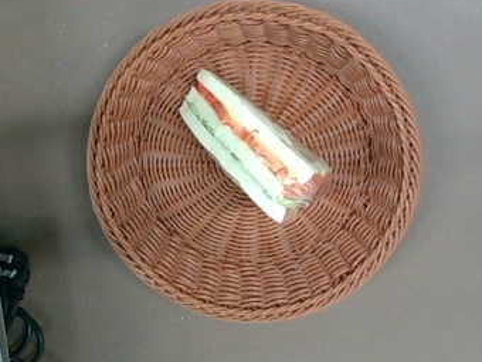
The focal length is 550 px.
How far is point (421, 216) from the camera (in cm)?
54.5
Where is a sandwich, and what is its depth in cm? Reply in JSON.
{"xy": [253, 148], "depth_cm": 42.6}
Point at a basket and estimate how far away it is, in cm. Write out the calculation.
Pixel: (150, 234)
Edge pixels: (87, 160), (420, 160)
Apparent size = 420 - 87 = 333 px
Physical size ~ 28.8 cm
Depth = focal length * physical size / apparent size = 550 * 28.8 / 333 = 47.6 cm
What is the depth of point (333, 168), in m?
0.523
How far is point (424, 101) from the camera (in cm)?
51.7
